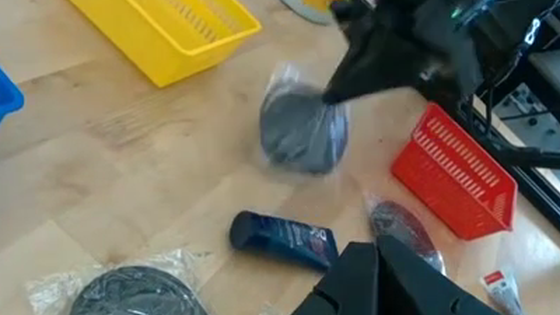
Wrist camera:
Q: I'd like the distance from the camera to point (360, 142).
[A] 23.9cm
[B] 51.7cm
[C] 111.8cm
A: B
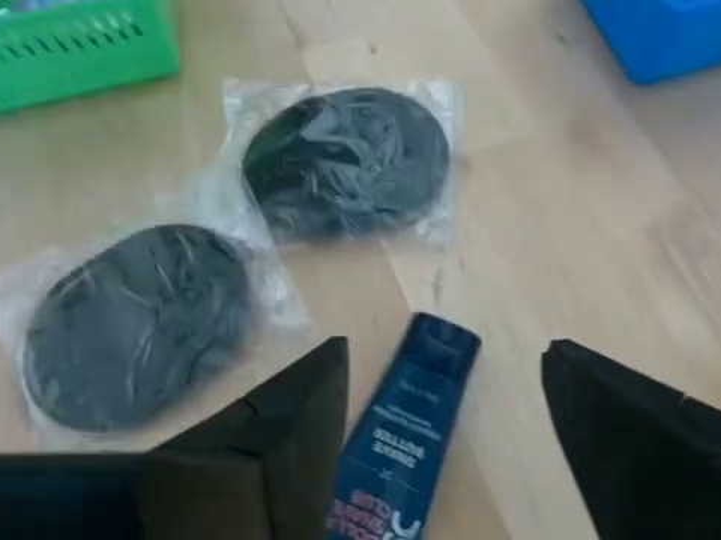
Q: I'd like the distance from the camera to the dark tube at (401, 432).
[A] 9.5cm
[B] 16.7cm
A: B
